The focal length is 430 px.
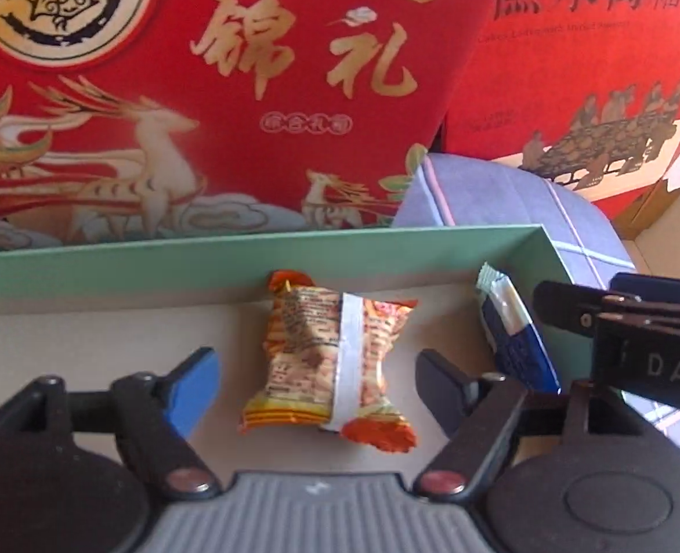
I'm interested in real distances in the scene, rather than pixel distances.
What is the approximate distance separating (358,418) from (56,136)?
0.579ft

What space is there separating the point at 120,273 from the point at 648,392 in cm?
22.0

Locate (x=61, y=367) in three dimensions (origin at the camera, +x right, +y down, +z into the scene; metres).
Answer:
(-0.147, 0.051, 0.192)

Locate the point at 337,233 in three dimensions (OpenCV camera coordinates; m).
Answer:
(-0.001, -0.021, 0.210)

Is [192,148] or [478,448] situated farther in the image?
[192,148]

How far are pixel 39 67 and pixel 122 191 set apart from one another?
76mm

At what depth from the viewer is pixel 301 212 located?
0.725 feet

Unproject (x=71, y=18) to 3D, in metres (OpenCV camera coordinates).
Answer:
(-0.090, -0.086, 0.105)

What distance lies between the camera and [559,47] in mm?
272

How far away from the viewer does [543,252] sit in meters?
0.249

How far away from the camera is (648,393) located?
0.295ft

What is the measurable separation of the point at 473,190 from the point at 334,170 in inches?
7.28

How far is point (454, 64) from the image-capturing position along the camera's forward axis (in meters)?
0.156

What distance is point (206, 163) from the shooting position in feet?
0.589

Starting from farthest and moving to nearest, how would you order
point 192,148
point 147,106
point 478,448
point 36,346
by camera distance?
point 36,346, point 192,148, point 147,106, point 478,448

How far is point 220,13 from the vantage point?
120mm

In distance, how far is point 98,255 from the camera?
181mm

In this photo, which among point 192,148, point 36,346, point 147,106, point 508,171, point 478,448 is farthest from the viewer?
point 508,171

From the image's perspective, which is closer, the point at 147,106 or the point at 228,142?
the point at 147,106

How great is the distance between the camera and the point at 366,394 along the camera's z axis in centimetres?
17.9

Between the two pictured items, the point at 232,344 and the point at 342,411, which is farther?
the point at 232,344

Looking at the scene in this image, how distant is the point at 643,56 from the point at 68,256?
0.471 m
